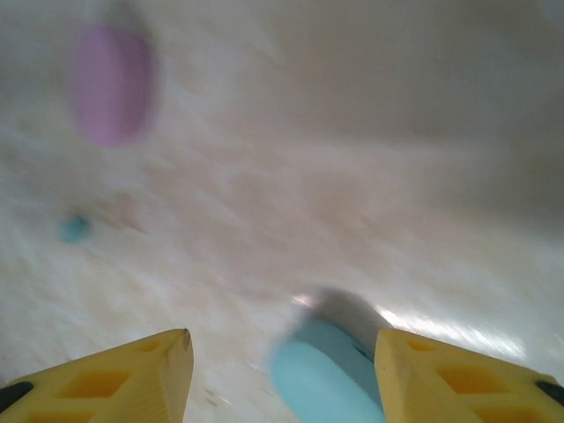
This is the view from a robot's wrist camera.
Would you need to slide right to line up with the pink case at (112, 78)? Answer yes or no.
no
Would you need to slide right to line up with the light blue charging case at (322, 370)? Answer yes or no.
yes
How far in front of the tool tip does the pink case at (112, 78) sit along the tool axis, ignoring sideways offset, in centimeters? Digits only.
10.5
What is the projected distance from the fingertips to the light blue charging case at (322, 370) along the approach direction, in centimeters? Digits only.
2.9
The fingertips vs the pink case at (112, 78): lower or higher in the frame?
lower
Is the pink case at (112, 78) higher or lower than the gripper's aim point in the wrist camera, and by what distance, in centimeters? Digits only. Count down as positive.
-6.0
